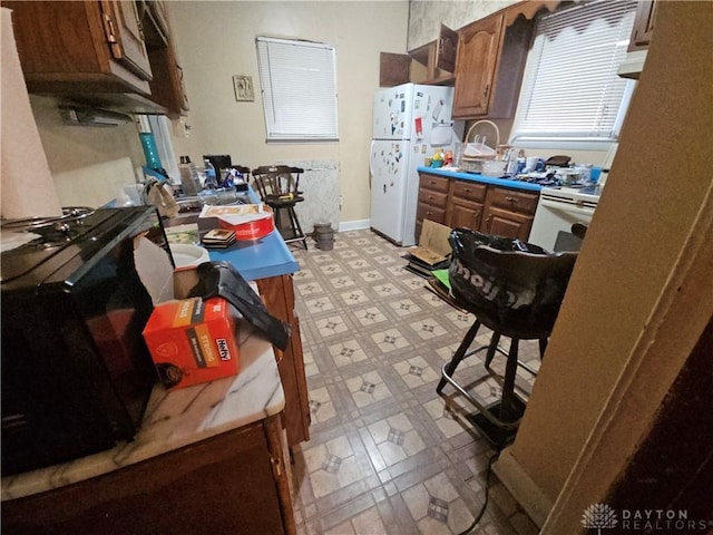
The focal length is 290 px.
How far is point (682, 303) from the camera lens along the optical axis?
442 mm

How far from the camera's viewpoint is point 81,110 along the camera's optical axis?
108 centimetres

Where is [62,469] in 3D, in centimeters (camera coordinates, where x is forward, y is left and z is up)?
(38, 38, -26)

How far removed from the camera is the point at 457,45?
8.54 feet

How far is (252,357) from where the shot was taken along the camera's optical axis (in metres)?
0.54

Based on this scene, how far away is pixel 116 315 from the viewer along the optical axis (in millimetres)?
405

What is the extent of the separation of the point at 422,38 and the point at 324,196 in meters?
1.99

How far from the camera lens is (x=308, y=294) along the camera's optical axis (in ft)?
7.62

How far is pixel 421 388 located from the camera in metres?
1.46

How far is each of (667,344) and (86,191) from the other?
5.78 ft

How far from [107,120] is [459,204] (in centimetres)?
238

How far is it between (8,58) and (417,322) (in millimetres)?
1943

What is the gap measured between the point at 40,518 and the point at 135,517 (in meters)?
0.11

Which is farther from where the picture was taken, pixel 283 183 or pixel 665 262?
pixel 283 183

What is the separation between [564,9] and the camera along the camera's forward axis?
6.89 feet

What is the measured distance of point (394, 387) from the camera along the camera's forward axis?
1.47 m

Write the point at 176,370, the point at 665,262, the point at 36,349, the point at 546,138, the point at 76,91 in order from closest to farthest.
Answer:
1. the point at 36,349
2. the point at 176,370
3. the point at 665,262
4. the point at 76,91
5. the point at 546,138

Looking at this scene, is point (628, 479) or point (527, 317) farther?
point (527, 317)

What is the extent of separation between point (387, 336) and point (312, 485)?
929 mm

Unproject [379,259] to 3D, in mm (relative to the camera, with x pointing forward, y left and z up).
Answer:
(2961, -233, 85)

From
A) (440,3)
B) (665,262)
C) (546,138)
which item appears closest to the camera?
(665,262)

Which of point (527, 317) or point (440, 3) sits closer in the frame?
point (527, 317)

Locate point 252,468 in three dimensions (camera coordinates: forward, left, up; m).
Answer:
(0.50, 0.18, -0.34)
